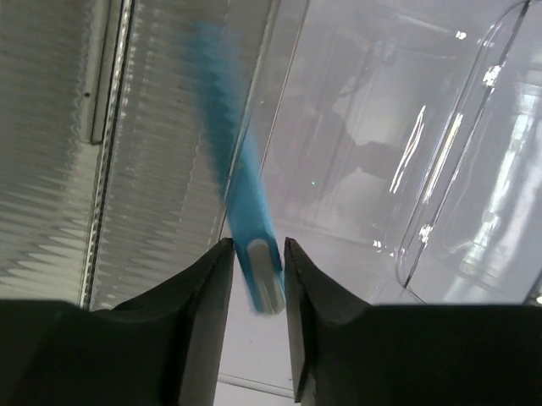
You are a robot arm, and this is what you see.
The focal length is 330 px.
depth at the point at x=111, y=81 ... 12 cm.
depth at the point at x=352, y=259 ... 33 cm.
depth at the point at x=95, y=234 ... 13 cm.
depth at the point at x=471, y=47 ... 27 cm.
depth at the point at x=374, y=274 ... 33 cm.
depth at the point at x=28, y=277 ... 14 cm.
